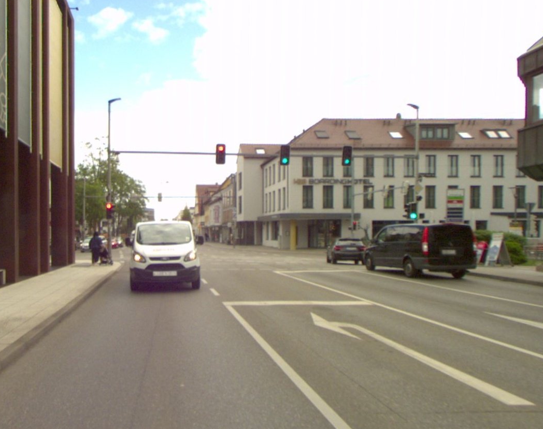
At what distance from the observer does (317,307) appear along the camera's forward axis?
1112 cm

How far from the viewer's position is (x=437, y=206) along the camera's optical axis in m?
54.1

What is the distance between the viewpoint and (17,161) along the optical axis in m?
13.2

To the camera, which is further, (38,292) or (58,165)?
(58,165)

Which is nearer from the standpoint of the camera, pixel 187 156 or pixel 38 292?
pixel 38 292

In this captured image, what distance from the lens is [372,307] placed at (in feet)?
37.7

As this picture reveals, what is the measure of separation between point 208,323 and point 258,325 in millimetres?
954

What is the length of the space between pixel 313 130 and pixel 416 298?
140ft

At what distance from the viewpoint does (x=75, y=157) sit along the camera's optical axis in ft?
75.9

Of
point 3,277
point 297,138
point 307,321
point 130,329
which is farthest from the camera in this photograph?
point 297,138

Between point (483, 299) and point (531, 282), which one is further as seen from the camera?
point (531, 282)

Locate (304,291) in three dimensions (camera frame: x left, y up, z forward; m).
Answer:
(-0.79, -2.25, 14.13)

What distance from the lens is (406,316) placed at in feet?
34.2

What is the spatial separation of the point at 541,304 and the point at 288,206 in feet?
127

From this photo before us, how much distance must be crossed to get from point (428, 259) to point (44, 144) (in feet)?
46.9

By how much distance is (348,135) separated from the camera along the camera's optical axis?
54.3 meters

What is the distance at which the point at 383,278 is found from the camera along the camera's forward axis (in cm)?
1900

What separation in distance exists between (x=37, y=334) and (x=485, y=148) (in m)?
54.6

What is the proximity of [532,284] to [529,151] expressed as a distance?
467 cm

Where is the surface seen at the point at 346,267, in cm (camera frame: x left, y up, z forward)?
(-349, -277, 2590)

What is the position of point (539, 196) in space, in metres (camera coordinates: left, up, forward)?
(-26.25, 1.60, 56.48)

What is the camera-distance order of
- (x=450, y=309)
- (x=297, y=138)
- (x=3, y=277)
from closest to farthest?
(x=450, y=309)
(x=3, y=277)
(x=297, y=138)

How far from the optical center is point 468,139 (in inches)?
2229
